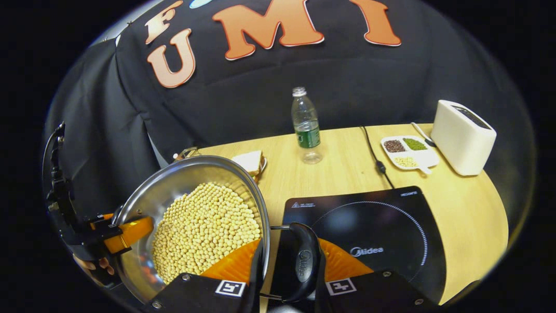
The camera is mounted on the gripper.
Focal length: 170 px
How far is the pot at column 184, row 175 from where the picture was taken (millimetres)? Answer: Approximately 235 millimetres
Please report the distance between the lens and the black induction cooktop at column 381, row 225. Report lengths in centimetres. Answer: Approximately 19.6 centimetres
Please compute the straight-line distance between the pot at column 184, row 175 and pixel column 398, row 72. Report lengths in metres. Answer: Approximately 0.754 metres
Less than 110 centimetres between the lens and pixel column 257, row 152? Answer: Yes
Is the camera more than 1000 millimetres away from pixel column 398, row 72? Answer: No
